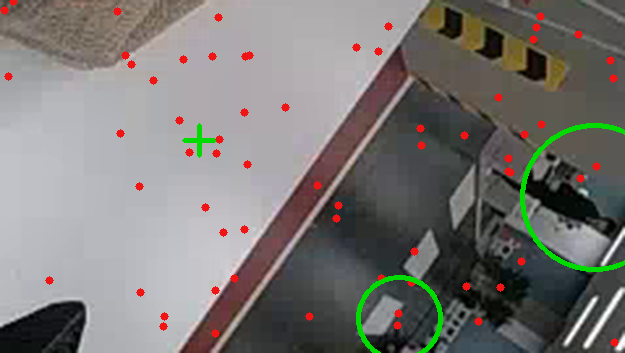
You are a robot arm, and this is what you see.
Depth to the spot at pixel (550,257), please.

14.18 metres.

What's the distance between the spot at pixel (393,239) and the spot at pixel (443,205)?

1.49 metres.

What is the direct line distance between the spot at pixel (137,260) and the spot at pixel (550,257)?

15.12 metres.

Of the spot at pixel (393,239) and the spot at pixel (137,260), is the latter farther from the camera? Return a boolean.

False

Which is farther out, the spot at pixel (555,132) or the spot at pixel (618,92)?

The spot at pixel (555,132).

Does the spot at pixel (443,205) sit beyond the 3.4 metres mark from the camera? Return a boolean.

True

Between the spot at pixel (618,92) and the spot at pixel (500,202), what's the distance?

6.65 metres.

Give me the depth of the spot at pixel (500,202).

8.46 metres.

